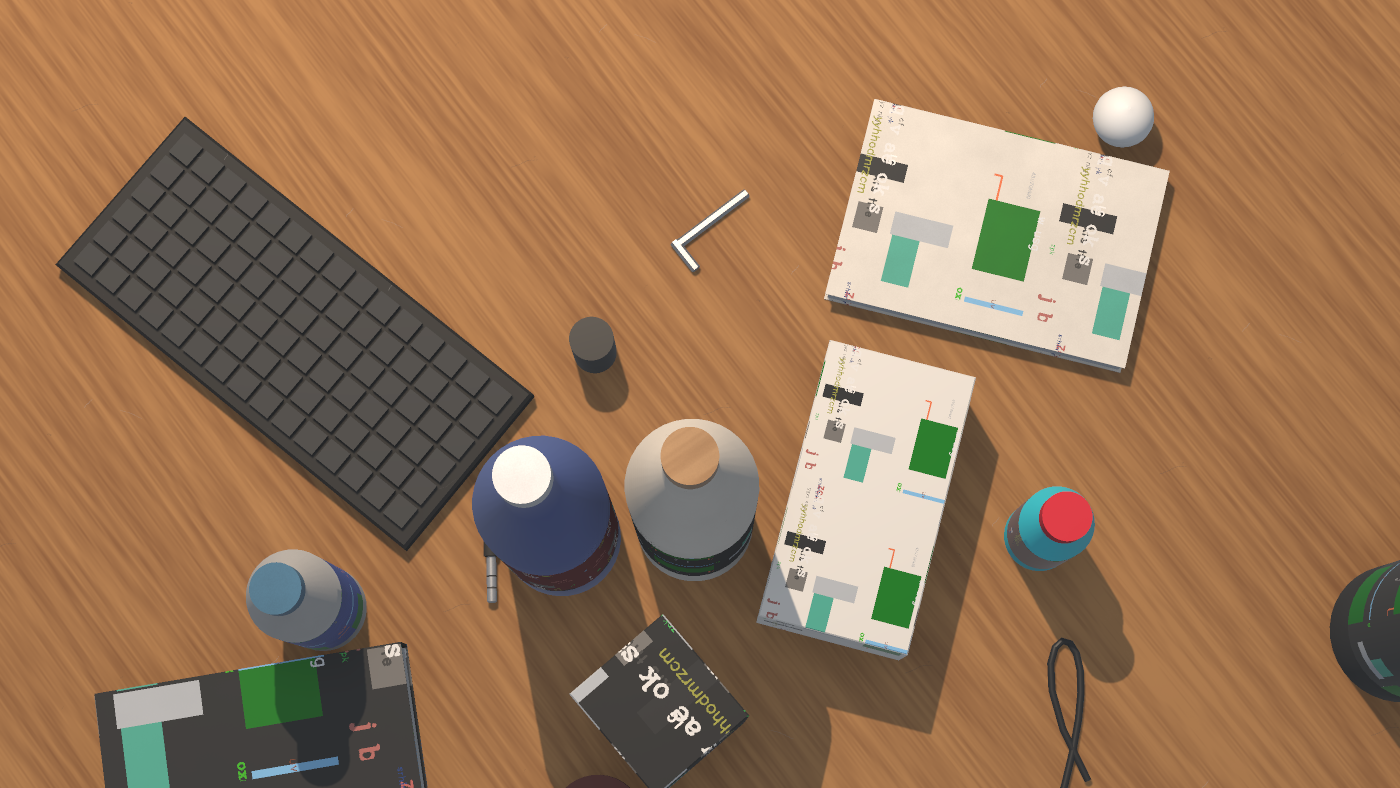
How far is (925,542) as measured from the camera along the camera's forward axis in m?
1.308

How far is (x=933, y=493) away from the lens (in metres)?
1.313

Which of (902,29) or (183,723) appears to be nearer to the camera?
(183,723)

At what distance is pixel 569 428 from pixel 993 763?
0.347m

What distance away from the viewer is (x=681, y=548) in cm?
118.4

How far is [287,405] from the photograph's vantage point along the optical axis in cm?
137.4

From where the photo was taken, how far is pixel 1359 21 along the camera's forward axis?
1433mm

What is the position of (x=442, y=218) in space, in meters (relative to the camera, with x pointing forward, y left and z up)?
(1.413, 0.172, 0.117)

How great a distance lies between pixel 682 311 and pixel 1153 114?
336 millimetres

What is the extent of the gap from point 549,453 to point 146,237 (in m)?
0.387

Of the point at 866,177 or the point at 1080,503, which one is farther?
the point at 866,177

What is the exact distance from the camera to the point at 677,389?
1.392 meters

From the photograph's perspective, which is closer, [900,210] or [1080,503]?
[1080,503]

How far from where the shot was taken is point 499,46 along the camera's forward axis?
1433mm

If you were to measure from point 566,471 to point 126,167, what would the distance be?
0.452 m

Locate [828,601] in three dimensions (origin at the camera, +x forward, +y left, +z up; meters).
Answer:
(1.302, -0.079, -0.127)

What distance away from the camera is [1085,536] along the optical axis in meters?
1.283
